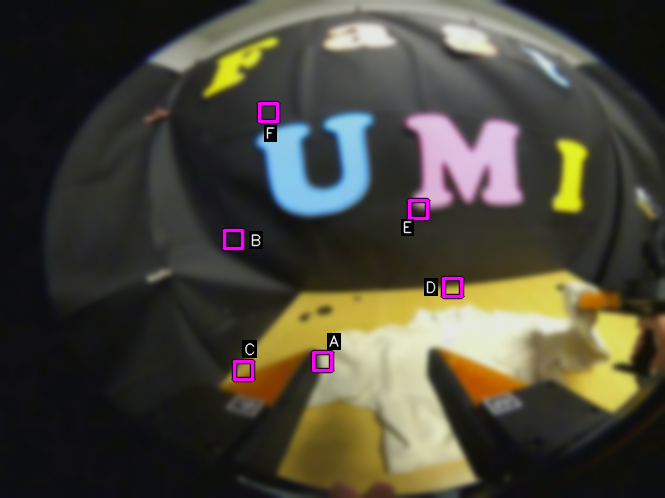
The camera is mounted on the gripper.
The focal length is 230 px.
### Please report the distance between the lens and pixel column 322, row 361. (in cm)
Roughly 44.3 centimetres

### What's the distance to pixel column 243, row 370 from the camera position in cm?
Roughly 43.6 centimetres

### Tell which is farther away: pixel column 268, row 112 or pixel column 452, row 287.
Pixel column 452, row 287

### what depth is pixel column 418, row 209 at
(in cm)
Roughly 56.8 centimetres

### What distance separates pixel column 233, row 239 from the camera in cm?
Roughly 72.8 centimetres

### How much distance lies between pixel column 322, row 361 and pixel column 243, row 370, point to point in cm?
Roughly 20.6 centimetres

